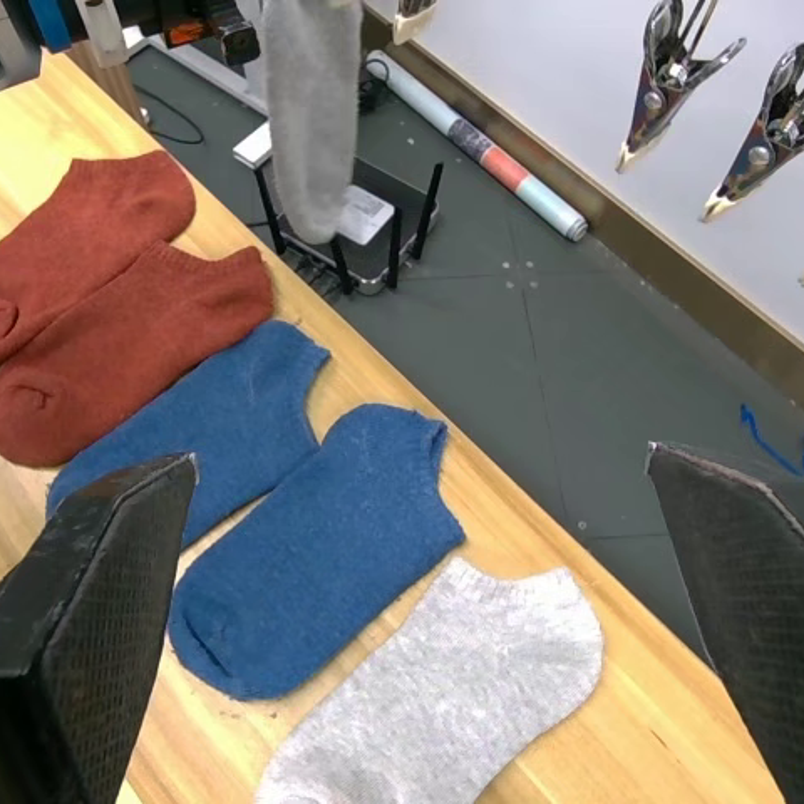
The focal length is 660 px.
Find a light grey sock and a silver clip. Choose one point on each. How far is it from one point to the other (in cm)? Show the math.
Light grey sock: pixel (491, 660), depth ≈ 32.5 cm
Silver clip: pixel (674, 74), depth ≈ 20.2 cm
Difference in the image plane ≈ 23.5 cm
Depth difference = 32.5 − 20.2 = 12.3 cm
Distance = √(difference in the image plane² + depth difference²) = √(23.5² + 12.3²) = 26.5 cm
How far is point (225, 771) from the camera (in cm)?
30.6
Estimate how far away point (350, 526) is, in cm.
35.5
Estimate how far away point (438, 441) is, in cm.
38.2
